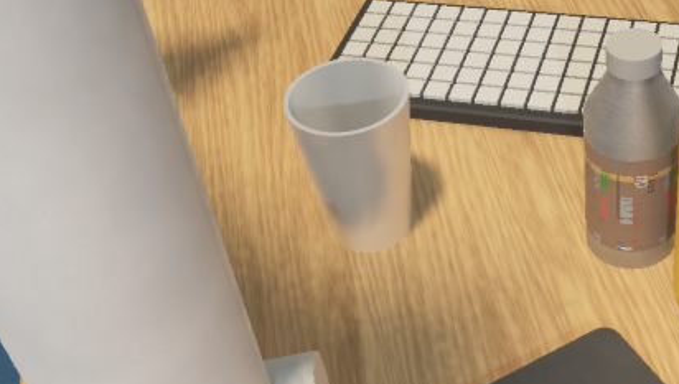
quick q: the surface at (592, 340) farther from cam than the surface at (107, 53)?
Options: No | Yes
Yes
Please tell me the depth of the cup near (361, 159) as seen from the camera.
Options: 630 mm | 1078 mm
630 mm
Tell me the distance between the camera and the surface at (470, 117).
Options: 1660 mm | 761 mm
761 mm
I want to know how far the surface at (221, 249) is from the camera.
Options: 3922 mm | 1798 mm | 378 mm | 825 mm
378 mm
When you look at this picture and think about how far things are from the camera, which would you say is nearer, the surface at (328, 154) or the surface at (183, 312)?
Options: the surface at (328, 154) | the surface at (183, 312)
the surface at (183, 312)
